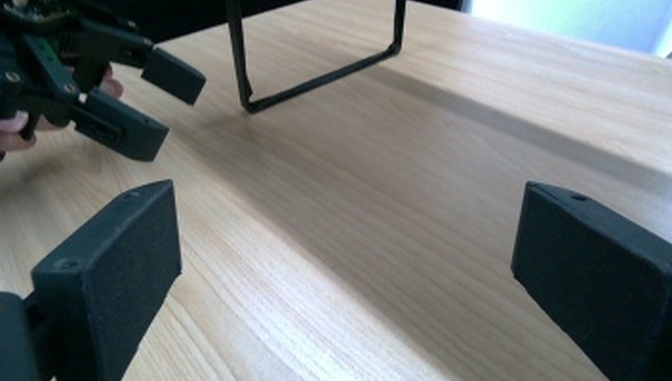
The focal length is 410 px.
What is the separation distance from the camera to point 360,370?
18.3 centimetres

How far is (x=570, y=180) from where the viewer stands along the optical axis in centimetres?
28.5

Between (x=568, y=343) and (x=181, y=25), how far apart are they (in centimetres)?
130.7

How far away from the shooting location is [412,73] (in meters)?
0.415

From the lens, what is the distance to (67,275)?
0.058 m

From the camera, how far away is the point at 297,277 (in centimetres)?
22.1

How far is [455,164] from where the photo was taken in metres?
0.297

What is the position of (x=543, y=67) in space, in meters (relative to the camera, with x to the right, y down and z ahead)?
(0.206, -0.123, 0.421)

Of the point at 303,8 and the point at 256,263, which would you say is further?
the point at 303,8

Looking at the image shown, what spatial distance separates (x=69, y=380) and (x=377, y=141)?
0.904 ft

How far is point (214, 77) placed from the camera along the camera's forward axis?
41.4cm

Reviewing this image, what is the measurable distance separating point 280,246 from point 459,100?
22.5 cm

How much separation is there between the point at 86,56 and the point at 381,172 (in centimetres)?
20.2

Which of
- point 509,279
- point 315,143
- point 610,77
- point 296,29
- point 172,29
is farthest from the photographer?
point 172,29

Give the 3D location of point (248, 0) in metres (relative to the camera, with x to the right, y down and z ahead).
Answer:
(-0.292, -0.630, 1.339)

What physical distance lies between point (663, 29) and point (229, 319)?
1.853 m

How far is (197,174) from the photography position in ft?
0.947

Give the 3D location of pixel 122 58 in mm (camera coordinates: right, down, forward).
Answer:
(-136, -84, 252)

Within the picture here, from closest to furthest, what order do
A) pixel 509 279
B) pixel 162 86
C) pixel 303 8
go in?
pixel 509 279 < pixel 162 86 < pixel 303 8

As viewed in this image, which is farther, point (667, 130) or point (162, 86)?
point (667, 130)

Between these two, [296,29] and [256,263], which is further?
[296,29]

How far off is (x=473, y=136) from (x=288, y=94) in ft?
0.534

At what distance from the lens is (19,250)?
23.4 cm
